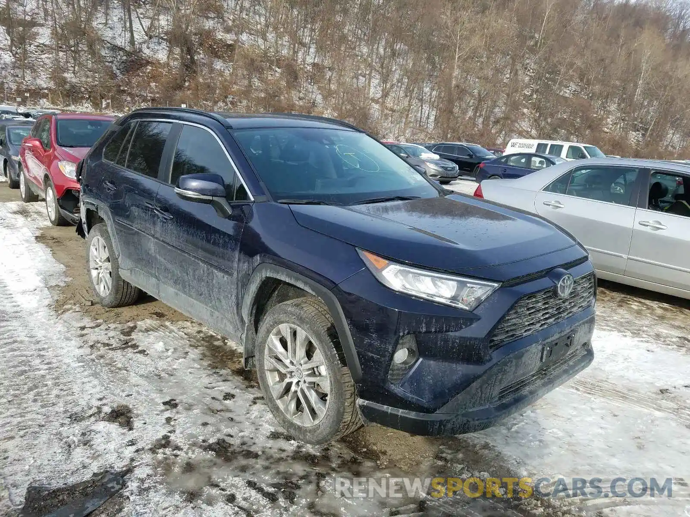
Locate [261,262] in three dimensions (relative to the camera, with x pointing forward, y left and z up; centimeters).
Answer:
(291, 47, -2)

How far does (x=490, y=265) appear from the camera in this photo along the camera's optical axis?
2.50m

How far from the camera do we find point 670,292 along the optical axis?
5.33m

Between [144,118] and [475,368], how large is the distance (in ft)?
11.5

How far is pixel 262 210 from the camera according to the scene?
9.89 feet

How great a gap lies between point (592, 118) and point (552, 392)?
5698cm

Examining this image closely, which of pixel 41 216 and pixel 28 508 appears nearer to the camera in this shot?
pixel 28 508

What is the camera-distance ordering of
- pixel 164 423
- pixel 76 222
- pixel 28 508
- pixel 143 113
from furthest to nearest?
pixel 76 222 → pixel 143 113 → pixel 164 423 → pixel 28 508

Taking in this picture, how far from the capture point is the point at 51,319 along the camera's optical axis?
447 cm

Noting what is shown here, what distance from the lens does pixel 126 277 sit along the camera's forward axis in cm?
439

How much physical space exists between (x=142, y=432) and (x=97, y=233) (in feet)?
8.12

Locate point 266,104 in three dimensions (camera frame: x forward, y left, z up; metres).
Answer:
(41.78, 6.32, 12.35)

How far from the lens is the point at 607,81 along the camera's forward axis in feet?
190

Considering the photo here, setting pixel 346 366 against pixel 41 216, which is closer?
pixel 346 366

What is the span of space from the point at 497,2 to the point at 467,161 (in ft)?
172

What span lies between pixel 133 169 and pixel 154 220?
26.3 inches

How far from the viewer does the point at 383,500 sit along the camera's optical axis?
2.48 metres

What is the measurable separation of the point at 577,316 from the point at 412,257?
115cm

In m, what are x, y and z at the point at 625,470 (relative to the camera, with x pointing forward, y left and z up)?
(2.74, -1.48, -1.12)

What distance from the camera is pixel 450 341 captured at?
237 centimetres

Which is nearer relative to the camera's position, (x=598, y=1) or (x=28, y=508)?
(x=28, y=508)

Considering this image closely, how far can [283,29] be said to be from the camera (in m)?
50.3

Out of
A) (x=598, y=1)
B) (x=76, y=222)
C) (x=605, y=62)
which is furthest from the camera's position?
(x=598, y=1)
